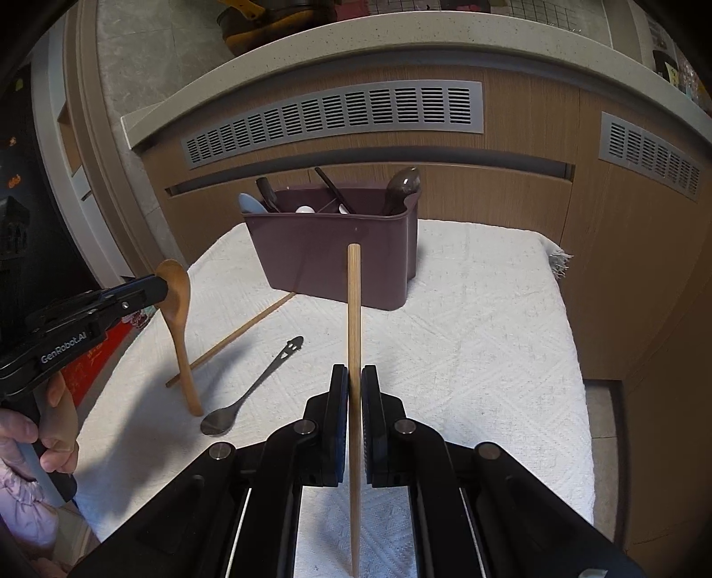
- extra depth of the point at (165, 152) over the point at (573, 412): 31cm.
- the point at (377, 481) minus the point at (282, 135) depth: -33cm.
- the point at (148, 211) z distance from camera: 57cm.
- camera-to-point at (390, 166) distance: 39cm.
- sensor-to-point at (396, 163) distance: 38cm.
